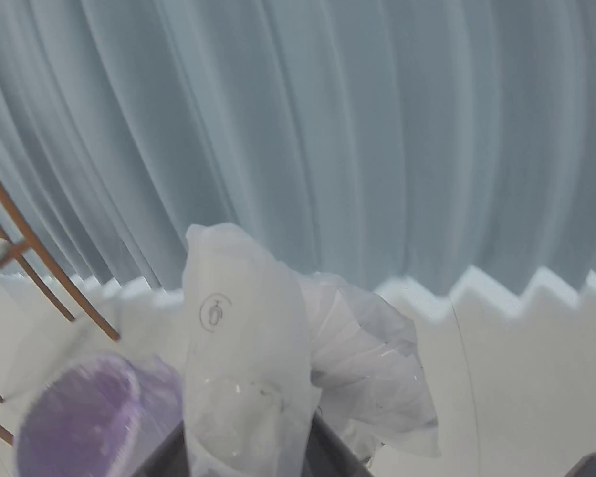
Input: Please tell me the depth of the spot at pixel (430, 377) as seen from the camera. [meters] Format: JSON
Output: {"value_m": 0.401}
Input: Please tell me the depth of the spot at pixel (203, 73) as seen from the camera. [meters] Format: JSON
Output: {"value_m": 0.366}
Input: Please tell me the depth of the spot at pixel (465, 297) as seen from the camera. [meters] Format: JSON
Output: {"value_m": 0.544}
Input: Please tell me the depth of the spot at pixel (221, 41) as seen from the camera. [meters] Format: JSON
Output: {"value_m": 0.352}
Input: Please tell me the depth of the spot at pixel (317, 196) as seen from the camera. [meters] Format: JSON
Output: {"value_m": 0.531}
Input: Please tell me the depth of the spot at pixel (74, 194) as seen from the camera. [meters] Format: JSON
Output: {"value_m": 0.574}
